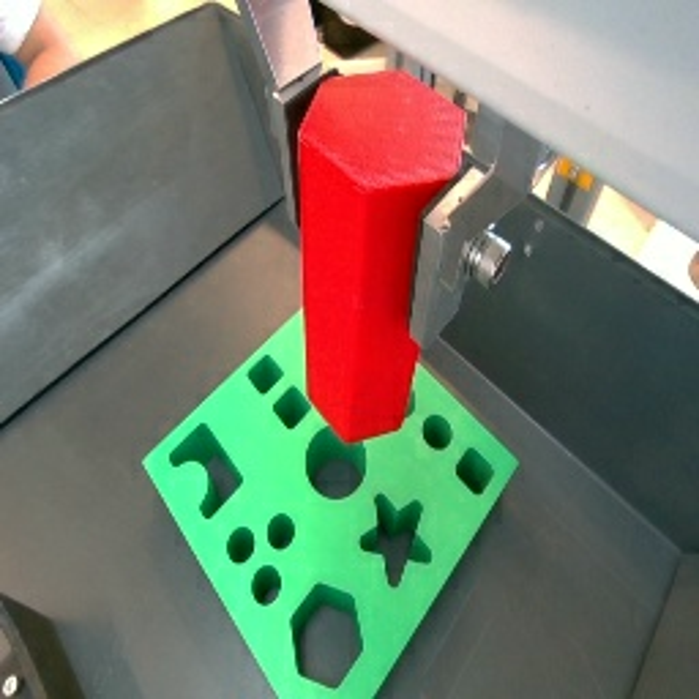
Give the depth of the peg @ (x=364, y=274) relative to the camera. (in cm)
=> 12.3 centimetres.
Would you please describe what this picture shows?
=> A robot gripper holds a red hexagonal peg above a green board with variously shaped holes, inside a dark grey bin.
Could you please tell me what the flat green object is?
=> A board with shaped holes
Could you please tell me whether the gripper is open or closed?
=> The gripper is closed around an object, with its jaws held apart by it.
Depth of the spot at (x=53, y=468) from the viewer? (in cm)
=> 40.9 centimetres.
